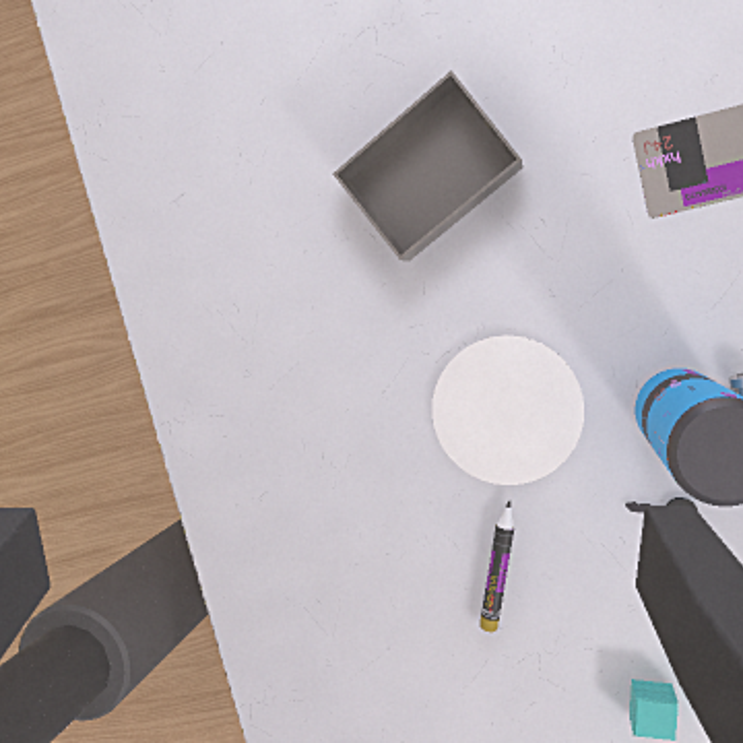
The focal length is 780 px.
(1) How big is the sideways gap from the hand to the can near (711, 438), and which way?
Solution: right 15.3 centimeters
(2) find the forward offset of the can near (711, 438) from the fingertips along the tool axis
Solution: approx. 23.4 centimeters
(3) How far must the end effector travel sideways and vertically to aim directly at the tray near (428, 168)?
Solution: right 2.3 centimeters, up 0.5 centimeters
